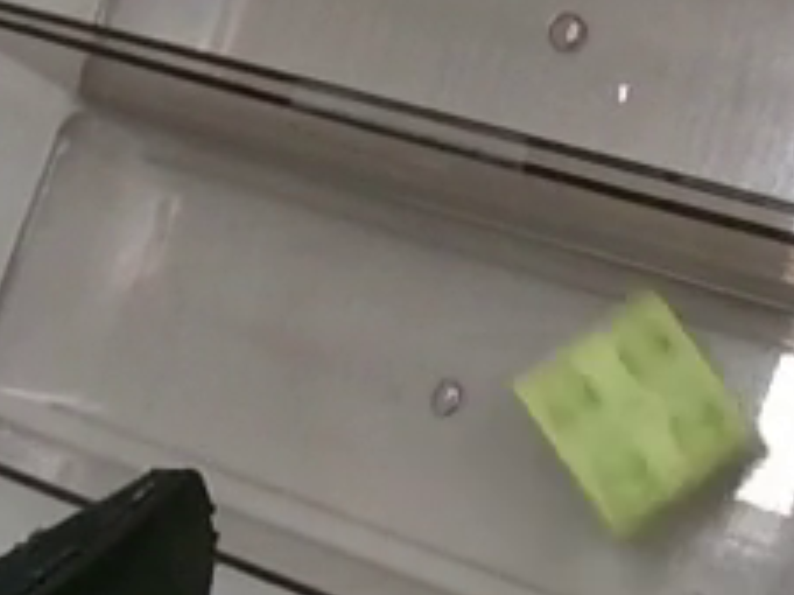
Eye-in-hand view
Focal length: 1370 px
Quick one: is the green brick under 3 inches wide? Yes
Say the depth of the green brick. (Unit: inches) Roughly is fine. 10
